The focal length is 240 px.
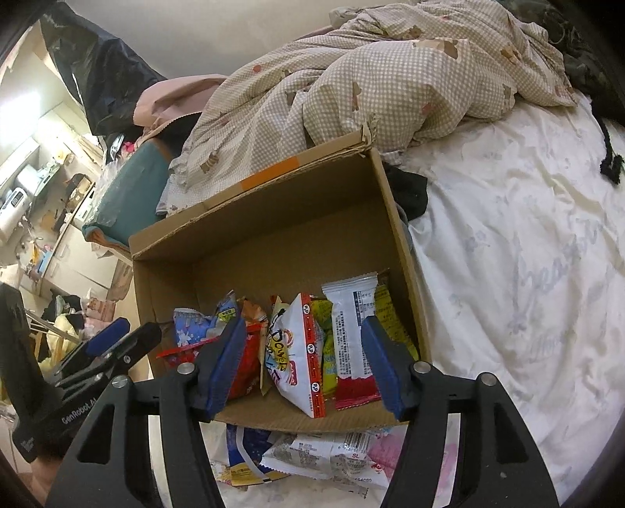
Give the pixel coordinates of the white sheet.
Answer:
(527,274)

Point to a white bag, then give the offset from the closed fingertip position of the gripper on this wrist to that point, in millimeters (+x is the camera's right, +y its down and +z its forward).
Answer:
(296, 351), offset (-6, 36, 51)

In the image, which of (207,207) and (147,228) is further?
(207,207)

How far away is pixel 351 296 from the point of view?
17.4cm

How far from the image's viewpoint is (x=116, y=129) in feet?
2.143

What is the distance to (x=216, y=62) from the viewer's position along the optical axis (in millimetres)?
1020

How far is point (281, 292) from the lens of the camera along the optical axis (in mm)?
264

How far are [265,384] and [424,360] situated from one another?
0.508ft

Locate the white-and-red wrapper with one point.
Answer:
(351, 339)

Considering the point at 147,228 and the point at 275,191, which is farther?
the point at 147,228

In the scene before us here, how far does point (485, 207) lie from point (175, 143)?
958mm

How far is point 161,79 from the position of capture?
67.7 centimetres

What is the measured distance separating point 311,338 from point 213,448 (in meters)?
0.241

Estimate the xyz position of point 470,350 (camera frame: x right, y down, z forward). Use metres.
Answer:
(0.153, 0.083, 0.170)

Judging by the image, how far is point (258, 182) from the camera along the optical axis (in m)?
0.348

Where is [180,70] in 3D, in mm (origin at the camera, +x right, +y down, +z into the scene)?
(-763, -1179, 1006)

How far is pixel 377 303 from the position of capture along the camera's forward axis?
0.615ft

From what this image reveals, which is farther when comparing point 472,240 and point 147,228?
point 147,228

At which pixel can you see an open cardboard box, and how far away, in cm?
(273, 230), 26.6 cm

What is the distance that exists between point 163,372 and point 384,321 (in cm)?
24.9

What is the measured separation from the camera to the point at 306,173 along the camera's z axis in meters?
0.156
